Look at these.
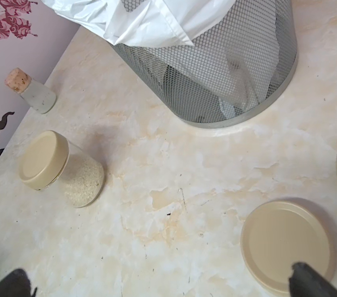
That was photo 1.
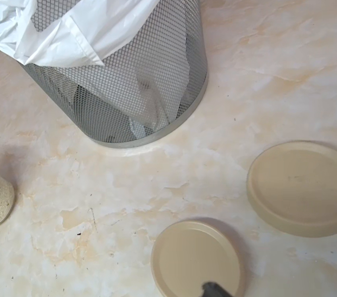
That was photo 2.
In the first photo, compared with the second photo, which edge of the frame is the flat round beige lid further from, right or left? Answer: Left.
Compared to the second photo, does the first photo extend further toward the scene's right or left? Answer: Left.
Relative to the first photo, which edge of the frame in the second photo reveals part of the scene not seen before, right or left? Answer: Right.
